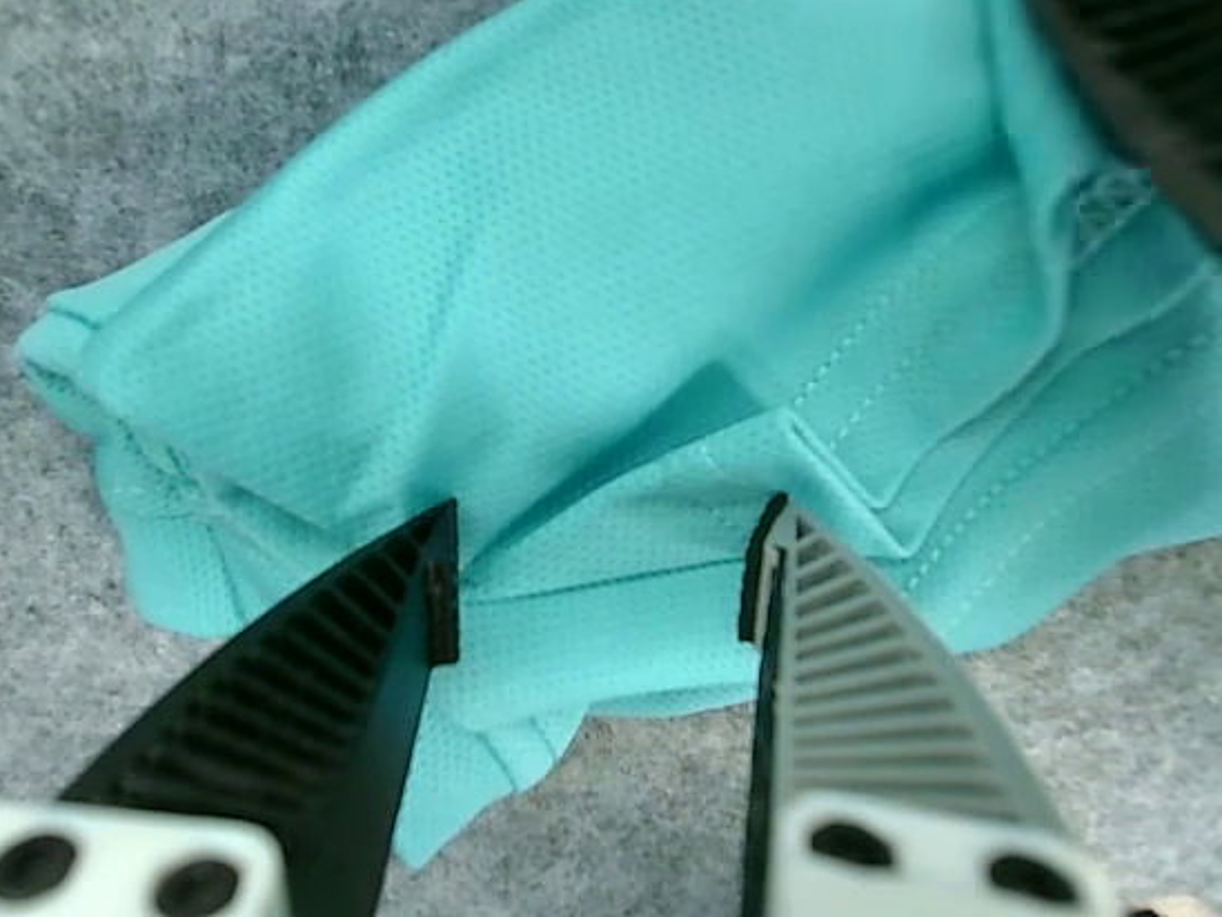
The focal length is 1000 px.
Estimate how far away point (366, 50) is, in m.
0.132
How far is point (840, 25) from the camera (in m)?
0.116
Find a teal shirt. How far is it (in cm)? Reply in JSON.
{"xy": [760, 214], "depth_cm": 12.2}
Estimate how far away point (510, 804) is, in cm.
18.0
